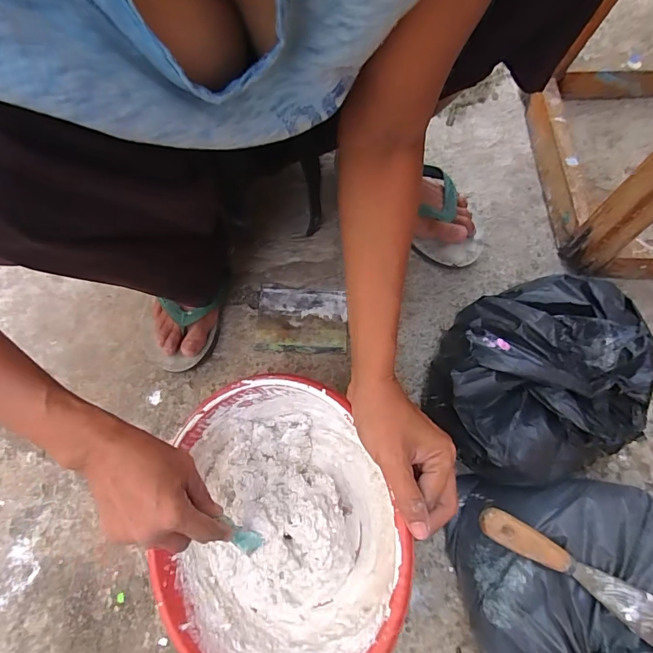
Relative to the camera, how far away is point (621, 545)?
0.40m

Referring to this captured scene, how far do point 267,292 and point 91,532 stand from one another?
349 millimetres

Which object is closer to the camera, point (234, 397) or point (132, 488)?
point (132, 488)

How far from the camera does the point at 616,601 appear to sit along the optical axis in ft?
1.25

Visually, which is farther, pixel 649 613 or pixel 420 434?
pixel 649 613

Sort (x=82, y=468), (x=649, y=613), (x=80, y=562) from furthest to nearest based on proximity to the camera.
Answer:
(x=80, y=562)
(x=649, y=613)
(x=82, y=468)

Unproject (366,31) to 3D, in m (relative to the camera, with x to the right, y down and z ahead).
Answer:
(0.021, -0.160, 0.230)

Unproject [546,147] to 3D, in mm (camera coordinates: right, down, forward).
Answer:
(311, -256, 625)

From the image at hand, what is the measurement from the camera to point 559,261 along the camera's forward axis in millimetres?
592

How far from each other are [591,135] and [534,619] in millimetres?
665

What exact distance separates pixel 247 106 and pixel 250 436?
32.4cm

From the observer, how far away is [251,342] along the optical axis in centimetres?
54.4

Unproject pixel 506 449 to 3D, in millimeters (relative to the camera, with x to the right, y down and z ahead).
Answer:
(169, 116, 415)

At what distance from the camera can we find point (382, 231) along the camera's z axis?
0.35 metres

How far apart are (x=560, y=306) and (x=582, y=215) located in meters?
0.18

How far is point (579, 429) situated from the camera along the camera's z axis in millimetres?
426

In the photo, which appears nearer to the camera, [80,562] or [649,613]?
[649,613]

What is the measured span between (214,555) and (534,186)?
2.112 ft

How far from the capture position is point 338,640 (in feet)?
1.23

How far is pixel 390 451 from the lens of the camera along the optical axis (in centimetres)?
31.7

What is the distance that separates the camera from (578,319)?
17.06 inches

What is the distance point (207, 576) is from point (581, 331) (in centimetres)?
44.5

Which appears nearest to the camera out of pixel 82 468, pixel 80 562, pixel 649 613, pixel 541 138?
pixel 82 468
